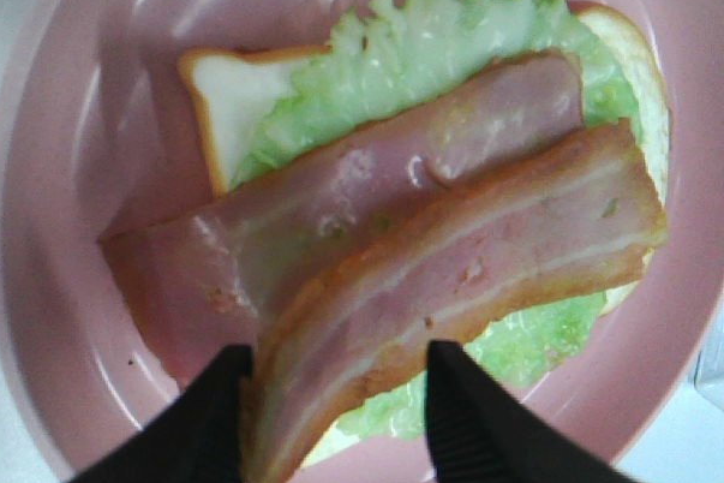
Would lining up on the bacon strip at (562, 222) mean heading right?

yes

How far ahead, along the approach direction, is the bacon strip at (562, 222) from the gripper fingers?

41 mm

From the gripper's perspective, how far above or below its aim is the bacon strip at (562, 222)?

up by 20 mm

